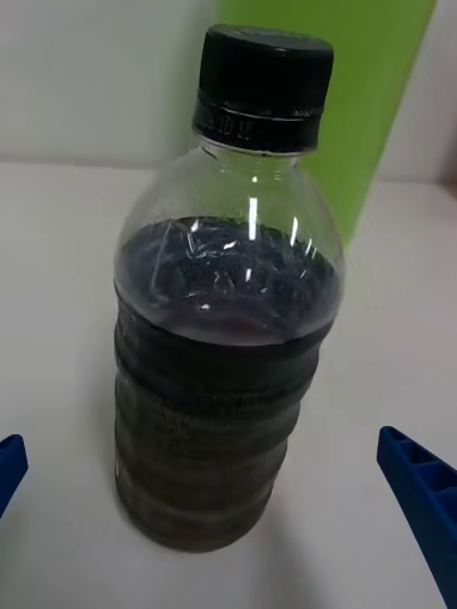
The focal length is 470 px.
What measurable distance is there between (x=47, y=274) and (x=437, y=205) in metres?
0.41

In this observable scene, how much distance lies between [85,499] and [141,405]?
81mm

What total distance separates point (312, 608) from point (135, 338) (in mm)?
125

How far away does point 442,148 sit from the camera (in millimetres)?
545

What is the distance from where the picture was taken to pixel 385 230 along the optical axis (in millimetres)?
451

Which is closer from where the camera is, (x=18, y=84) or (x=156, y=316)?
(x=156, y=316)

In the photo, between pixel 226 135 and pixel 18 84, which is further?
pixel 18 84

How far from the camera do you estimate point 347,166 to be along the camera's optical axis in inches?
13.80

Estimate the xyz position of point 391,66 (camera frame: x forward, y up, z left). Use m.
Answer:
(0.315, 0.157, -0.107)

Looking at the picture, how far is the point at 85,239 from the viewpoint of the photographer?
369mm

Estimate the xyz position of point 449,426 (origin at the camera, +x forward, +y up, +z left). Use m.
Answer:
(0.257, -0.066, -0.119)

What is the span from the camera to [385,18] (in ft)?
0.95

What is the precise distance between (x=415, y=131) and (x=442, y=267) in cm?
20.2

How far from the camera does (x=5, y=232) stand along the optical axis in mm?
362

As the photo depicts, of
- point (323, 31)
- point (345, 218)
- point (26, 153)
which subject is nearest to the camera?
point (323, 31)

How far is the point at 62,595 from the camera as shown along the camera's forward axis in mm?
164

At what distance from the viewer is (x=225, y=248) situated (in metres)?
0.12

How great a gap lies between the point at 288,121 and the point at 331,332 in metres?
0.22

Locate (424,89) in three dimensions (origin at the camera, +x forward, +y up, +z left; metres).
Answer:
(0.501, 0.225, -0.204)

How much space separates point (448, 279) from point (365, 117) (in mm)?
150

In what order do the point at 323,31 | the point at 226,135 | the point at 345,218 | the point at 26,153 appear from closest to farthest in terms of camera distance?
the point at 226,135 < the point at 323,31 < the point at 345,218 < the point at 26,153

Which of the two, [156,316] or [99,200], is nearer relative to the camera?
[156,316]

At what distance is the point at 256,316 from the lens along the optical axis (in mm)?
118
